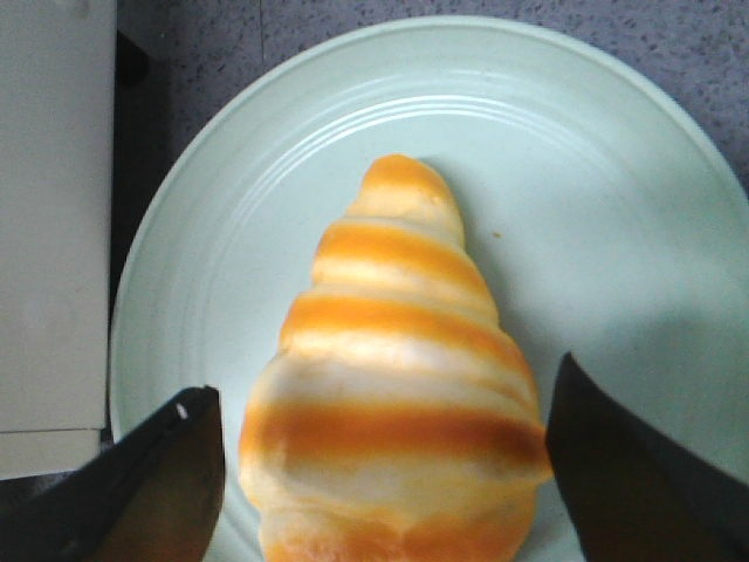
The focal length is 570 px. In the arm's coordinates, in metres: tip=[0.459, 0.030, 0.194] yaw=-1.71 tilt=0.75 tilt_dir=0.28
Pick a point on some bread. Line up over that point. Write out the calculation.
Bread: pixel (391, 444)
Where the gripper would land: (402, 427)
Gap right in the image ≈ -0.003 m
Gap up in the image ≈ -0.005 m
Image right, in the arm's axes = (cos(yaw), sin(yaw)) = (cos(-1.71), sin(-1.71)) = (-0.139, -0.990)
Image up, in the arm's axes = (-sin(yaw), cos(yaw)) = (0.990, -0.139)
Move = gap right × image right + gap up × image up = -0.003 × (-0.139, -0.990) + (-0.005) × (0.990, -0.139) = (-0.005, 0.004) m
Goal = tip + move = (0.459, 0.030) + (-0.005, 0.004) = (0.454, 0.034) m
Length of the move = √((-0.005)² + 0.004²) = 0.006 m
Lined up to begin with (within 0.02 m)? 0.006 < 0.02, so yes
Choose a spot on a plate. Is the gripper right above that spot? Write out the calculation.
Plate: pixel (604, 207)
Where the gripper would land: (402, 427)
Gap right in the image ≈ 0.048 m
Gap up in the image ≈ 0.063 m
Image right, in the arm's axes = (cos(yaw), sin(yaw)) = (cos(-1.71), sin(-1.71)) = (-0.139, -0.990)
Image up, in the arm's axes = (-sin(yaw), cos(yaw)) = (0.990, -0.139)
Move = gap right × image right + gap up × image up = 0.048 × (-0.139, -0.990) + 0.063 × (0.990, -0.139) = (0.056, -0.056) m
Goal = tip + move = (0.459, 0.030) + (0.056, -0.056) = (0.515, -0.026) m
Length of the move = √(0.056² + (-0.056)²) = 0.079 m
Lined up (within 0.02 m)? 0.079 ≥ 0.02, so no
